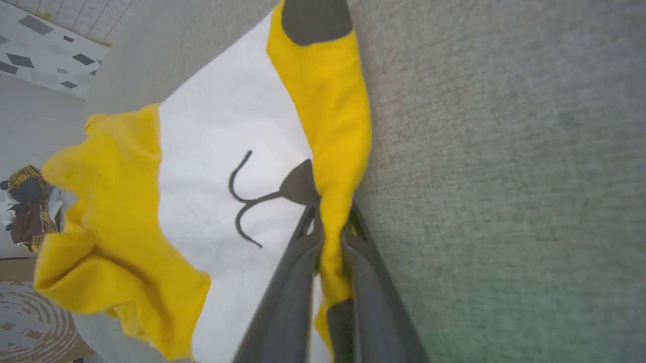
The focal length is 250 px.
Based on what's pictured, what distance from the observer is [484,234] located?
7.2cm

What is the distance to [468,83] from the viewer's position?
0.076 meters

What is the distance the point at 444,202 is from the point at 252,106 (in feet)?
0.310

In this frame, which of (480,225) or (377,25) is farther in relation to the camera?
(377,25)

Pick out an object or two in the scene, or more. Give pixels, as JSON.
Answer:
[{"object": "T-shirt", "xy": [101, 212]}]

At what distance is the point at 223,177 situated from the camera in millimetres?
127

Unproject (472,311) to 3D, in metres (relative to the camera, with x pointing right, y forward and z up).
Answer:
(0.045, 0.074, -0.040)

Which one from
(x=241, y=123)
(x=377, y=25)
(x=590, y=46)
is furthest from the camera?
(x=241, y=123)

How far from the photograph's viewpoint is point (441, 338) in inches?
3.09

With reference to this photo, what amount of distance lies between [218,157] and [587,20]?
0.144 meters

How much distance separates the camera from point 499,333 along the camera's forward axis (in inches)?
2.76

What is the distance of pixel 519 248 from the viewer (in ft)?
0.225

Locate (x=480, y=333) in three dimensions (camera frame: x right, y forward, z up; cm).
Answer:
(4.7, 7.3, -4.6)

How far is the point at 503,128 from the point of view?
70 millimetres

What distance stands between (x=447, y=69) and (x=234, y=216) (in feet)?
0.357

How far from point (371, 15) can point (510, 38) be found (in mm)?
51

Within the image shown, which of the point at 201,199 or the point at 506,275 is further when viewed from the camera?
the point at 201,199

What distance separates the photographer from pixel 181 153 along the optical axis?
5.58 inches
